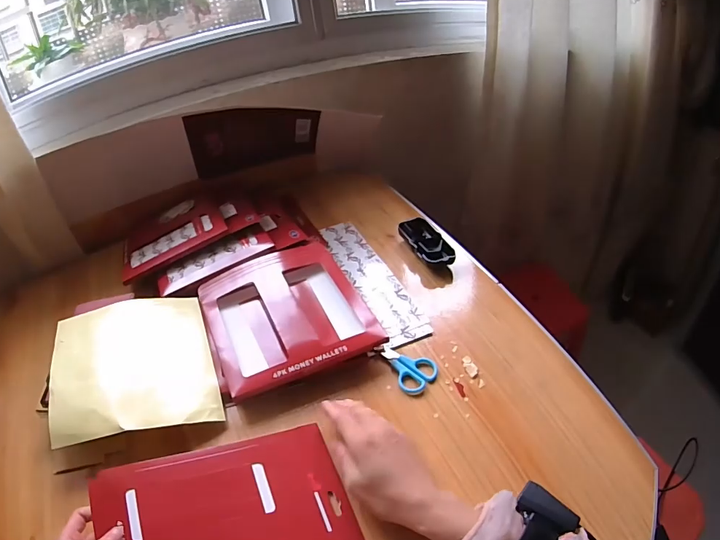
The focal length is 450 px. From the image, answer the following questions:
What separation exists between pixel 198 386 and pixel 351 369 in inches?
7.27

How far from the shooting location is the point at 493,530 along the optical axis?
31.3cm

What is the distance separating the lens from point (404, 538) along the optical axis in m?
0.369

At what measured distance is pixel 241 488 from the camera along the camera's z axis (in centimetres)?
39.3

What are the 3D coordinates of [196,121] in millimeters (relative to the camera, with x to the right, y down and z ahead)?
(-274, -268, 722)

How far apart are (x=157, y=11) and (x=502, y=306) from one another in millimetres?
982

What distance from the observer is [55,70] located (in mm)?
894

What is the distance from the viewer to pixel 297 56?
828mm

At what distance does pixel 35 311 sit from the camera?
0.629m

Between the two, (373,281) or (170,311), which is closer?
(170,311)

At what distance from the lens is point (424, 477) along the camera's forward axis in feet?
1.202

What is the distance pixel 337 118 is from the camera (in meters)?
0.819

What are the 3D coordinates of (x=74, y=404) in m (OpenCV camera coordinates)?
(-0.322, 0.151, 0.419)

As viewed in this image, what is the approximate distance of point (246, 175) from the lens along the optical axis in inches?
32.91

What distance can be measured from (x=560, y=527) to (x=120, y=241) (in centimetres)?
83.4

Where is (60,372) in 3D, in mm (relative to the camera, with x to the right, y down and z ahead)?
(-367, 123, 454)

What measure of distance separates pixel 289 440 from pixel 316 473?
4.9 centimetres

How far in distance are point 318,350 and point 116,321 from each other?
283 millimetres

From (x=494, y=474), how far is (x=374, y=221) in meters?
0.478
